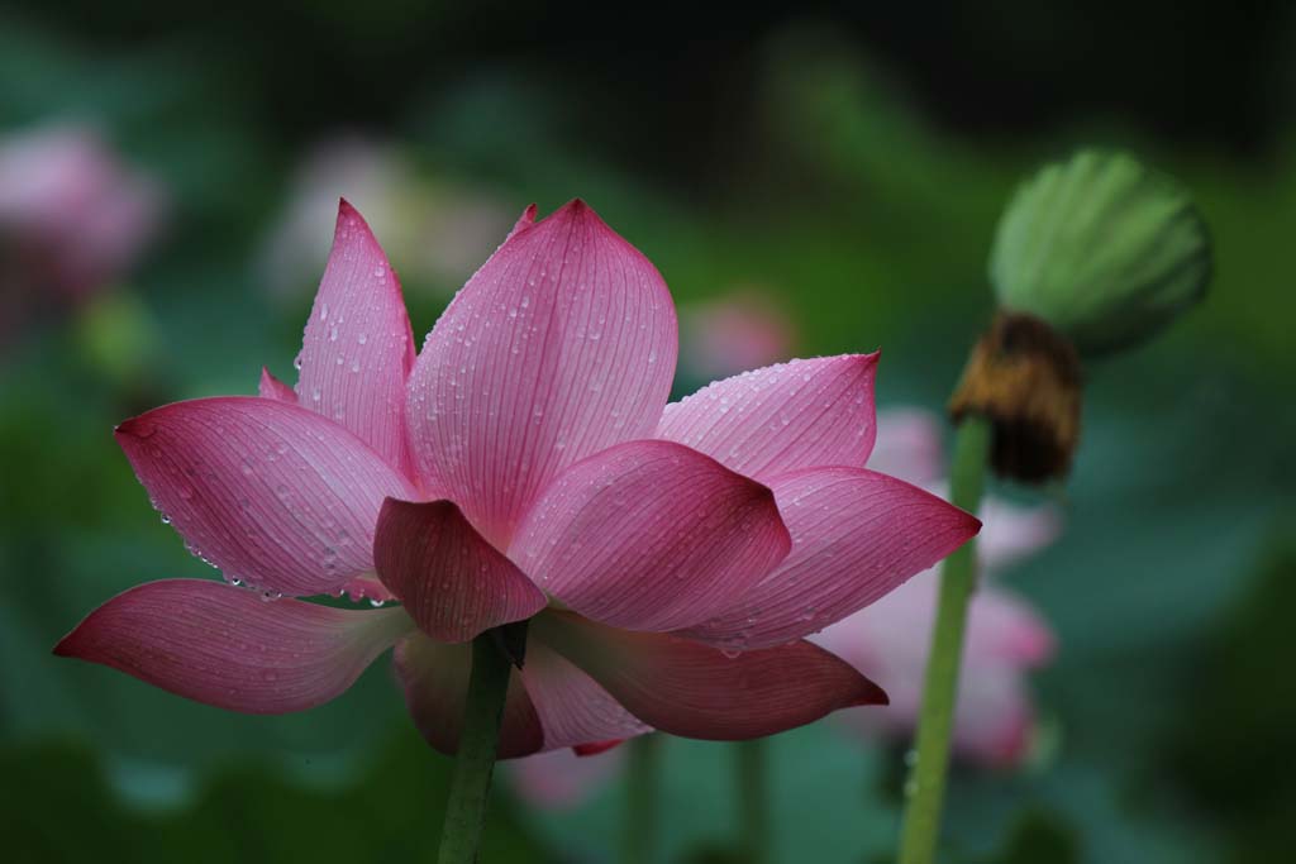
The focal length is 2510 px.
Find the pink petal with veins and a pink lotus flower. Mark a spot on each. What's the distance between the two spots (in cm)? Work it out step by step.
Pink petal with veins: pixel (233, 644), depth ≈ 52.1 cm
Pink lotus flower: pixel (523, 511), depth ≈ 52.6 cm
Gap across the image ≈ 6.6 cm
Depth gap = 52.6 - 52.1 = 0.5 cm
Straight-line distance = √(gap across the image² + depth gap²) = √(6.6² + 0.5²) = 6.6 cm
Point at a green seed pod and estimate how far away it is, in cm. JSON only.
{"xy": [1099, 252], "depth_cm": 64.1}
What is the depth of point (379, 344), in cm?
53.4
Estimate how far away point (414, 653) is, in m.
0.55
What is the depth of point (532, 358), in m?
0.52
